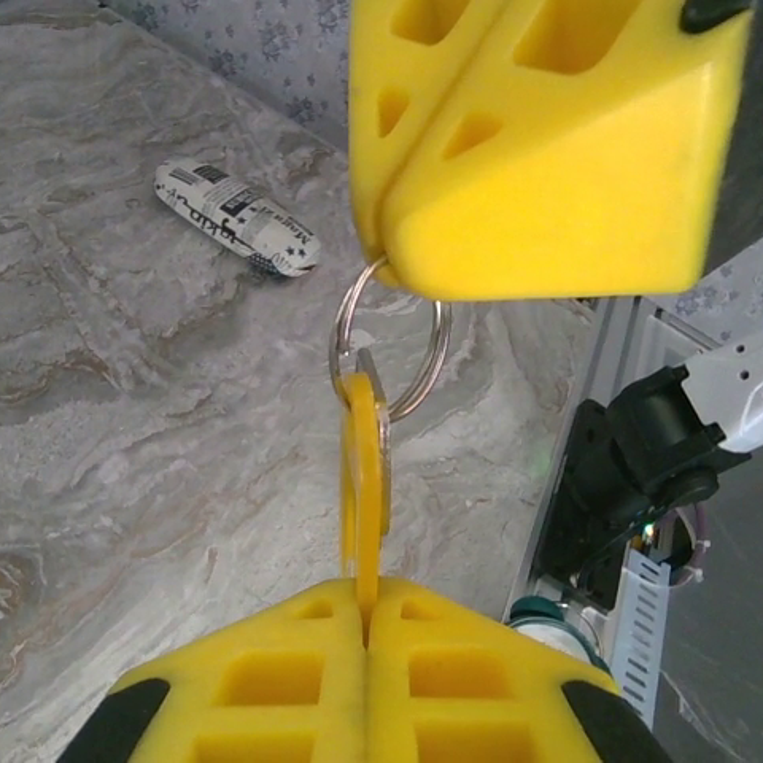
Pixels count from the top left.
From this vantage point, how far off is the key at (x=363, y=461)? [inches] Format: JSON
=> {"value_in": 3}
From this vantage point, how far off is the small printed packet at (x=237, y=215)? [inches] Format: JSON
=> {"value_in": 21}
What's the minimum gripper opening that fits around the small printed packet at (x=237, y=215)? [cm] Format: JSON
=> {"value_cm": 6}
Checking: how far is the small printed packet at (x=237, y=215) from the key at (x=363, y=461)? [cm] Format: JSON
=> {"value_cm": 49}
